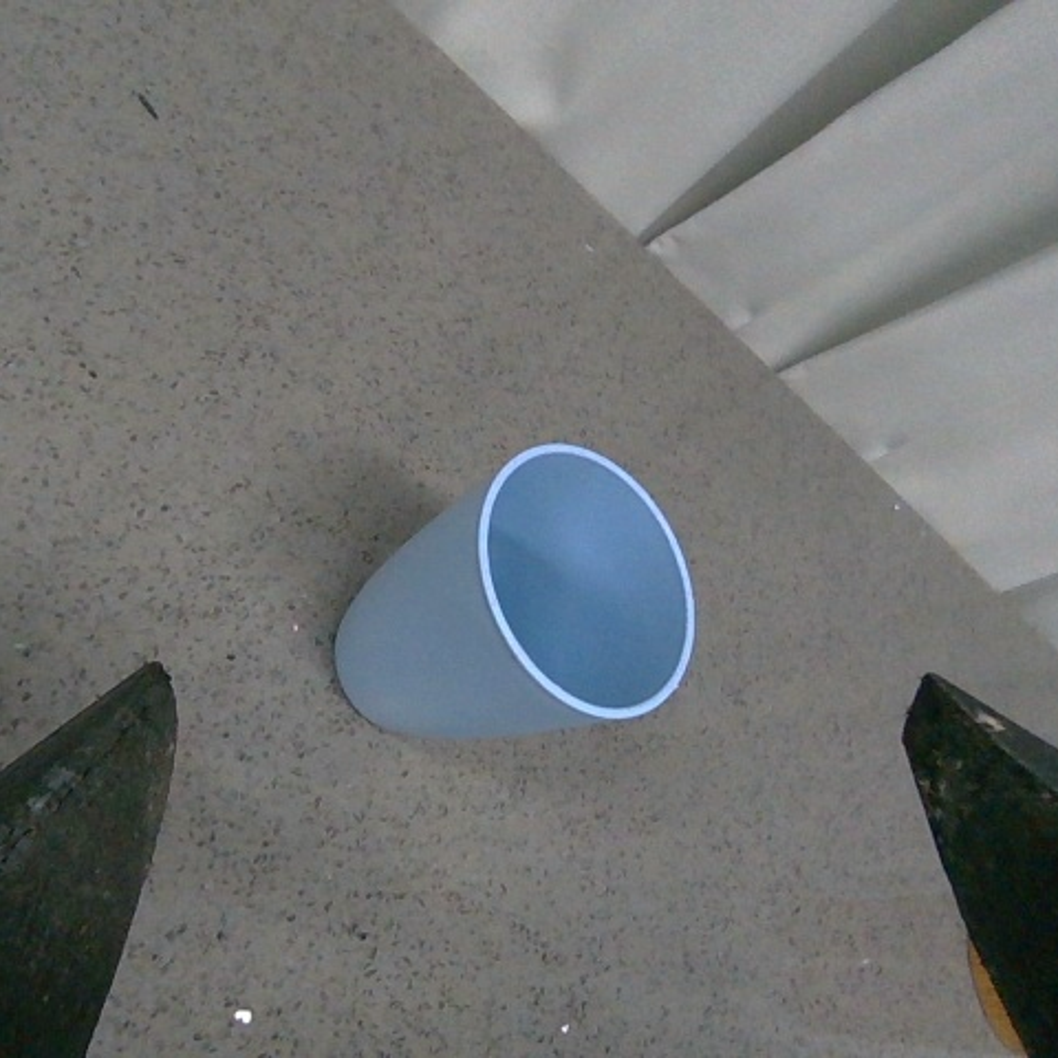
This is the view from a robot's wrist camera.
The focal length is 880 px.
[request] Please work out how wide the blue cup at pixel x=536, y=611 is.
(A) 6.9 centimeters
(B) 4.6 centimeters
[reply] A
[request] The blue cup at pixel x=536, y=611: how long?
(A) 10.9 centimeters
(B) 16.1 centimeters
[reply] A
